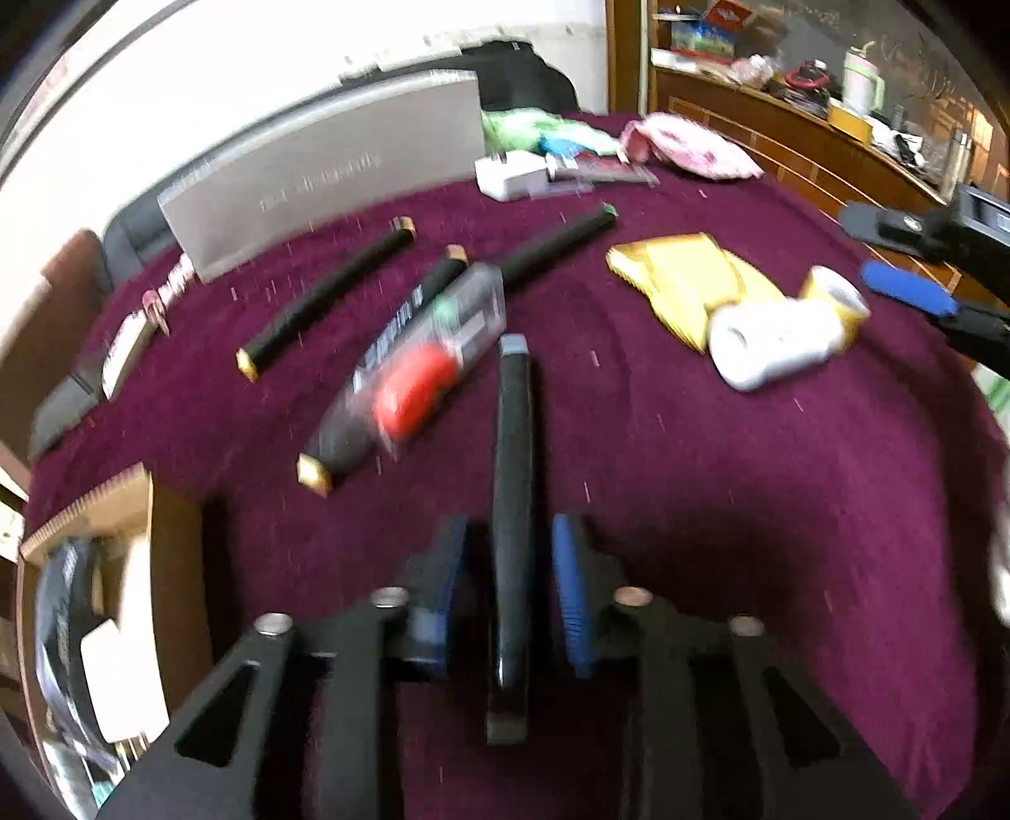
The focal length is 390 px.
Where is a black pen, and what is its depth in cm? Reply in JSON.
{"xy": [515, 429], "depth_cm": 13.6}
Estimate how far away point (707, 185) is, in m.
0.275
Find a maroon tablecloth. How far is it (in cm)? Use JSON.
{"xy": [725, 504], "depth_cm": 12.3}
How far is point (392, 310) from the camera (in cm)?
19.6
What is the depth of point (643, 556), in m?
0.118
